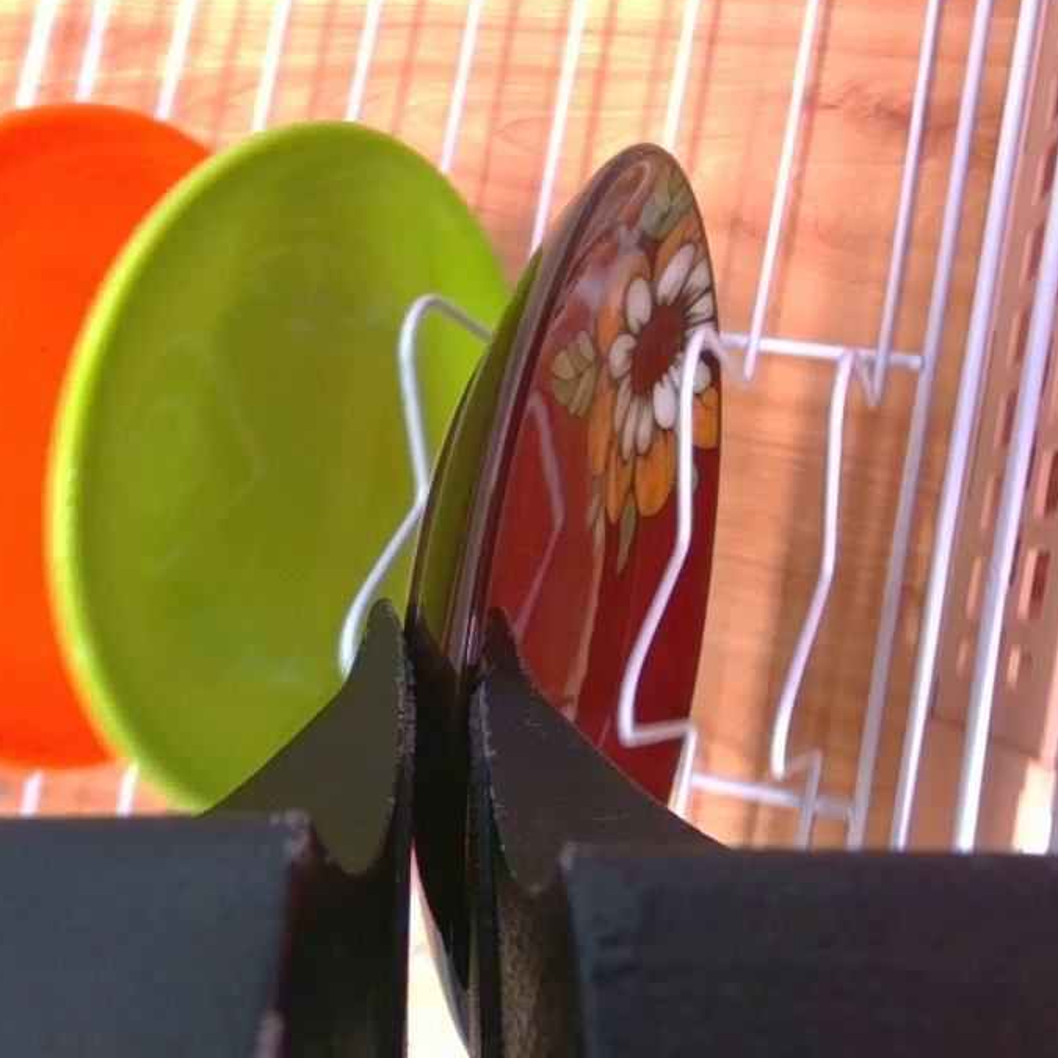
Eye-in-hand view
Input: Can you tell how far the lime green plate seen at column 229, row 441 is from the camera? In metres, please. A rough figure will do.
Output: 0.19 m
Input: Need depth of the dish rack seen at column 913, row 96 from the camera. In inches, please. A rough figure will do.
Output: 11 in
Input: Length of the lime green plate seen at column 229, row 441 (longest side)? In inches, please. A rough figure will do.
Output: 5 in
